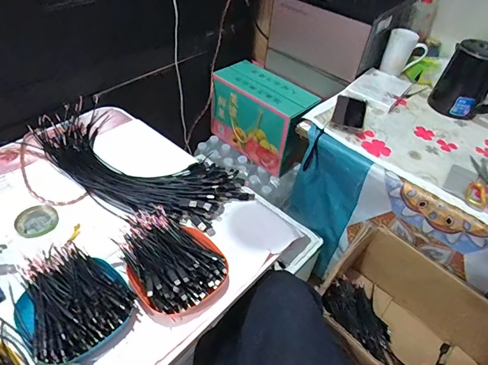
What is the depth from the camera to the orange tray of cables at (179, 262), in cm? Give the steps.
Edges: (162, 208), (163, 315)
Actual span across the line of sight ≈ 16.4 cm
Span in pixels = sqrt((163 - 162)^2 + (315 - 208)^2) = 107 px
Focal length ≈ 360 px
Distance from the camera = focal length * actual span / span in pixels = 360 * 16.4 / 107 = 55.2 cm
